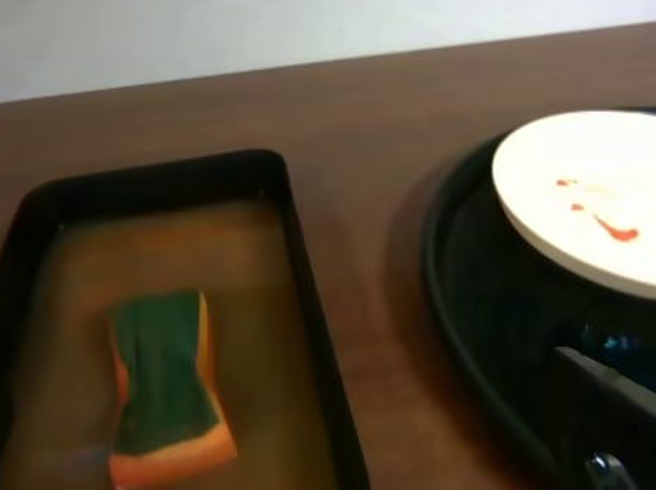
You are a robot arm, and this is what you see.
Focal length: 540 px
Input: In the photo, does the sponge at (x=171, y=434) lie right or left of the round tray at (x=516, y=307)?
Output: Left.
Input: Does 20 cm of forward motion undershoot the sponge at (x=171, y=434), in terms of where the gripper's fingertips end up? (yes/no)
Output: No.
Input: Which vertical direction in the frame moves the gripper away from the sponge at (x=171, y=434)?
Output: Up.
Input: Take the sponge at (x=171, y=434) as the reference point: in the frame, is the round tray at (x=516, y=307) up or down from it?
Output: Up.
